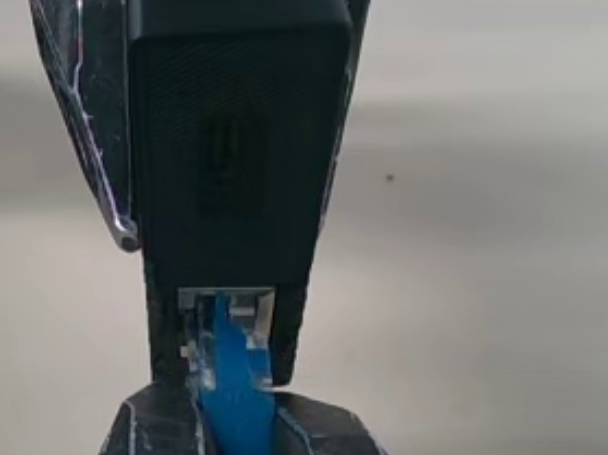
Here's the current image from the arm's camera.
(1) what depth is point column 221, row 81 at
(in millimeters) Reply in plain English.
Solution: Estimated at 74 millimetres.
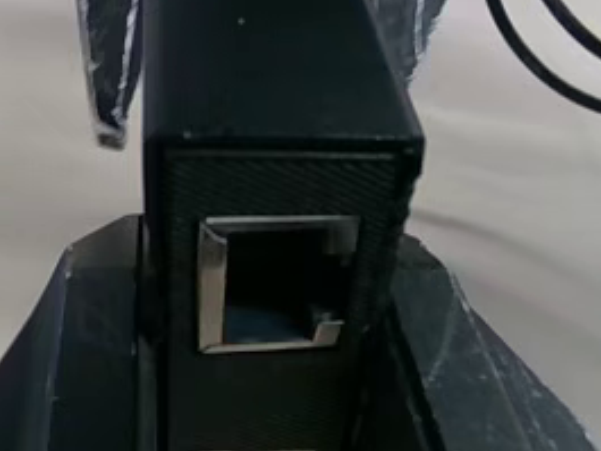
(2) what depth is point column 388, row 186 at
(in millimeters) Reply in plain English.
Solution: Estimated at 67 millimetres.
